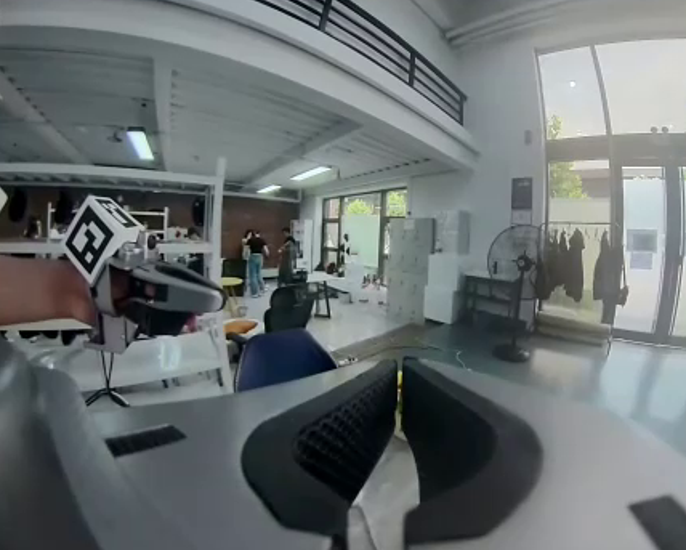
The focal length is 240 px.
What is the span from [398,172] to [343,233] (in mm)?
2251

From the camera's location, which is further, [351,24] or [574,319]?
[574,319]

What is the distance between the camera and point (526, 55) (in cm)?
202.3

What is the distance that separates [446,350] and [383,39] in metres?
3.794

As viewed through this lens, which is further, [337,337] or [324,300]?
[324,300]

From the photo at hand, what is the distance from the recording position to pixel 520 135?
8.016 feet

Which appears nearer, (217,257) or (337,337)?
(217,257)

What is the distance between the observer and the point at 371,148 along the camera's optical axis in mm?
3399

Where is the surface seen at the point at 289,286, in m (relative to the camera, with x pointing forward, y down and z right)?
(1.936, 0.090, -0.421)

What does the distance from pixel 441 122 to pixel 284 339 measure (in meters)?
2.798

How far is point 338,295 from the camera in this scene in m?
5.736

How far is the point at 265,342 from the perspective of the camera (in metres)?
1.117

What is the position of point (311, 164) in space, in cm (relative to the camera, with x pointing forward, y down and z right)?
(421.1, -200.8, -63.9)

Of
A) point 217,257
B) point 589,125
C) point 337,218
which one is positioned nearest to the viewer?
point 217,257

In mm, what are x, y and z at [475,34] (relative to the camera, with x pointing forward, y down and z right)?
(2314, -3872, 1910)

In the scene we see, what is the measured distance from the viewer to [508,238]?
2.751 meters

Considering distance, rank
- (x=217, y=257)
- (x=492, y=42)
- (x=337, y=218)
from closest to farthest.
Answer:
(x=217, y=257)
(x=492, y=42)
(x=337, y=218)

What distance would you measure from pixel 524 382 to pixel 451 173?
3.211 metres

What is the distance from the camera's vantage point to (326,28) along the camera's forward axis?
1.654 m

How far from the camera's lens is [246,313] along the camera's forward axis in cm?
441.7

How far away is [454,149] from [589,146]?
1978 mm

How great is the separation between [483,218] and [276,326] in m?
3.118

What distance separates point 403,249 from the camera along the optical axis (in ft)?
12.842
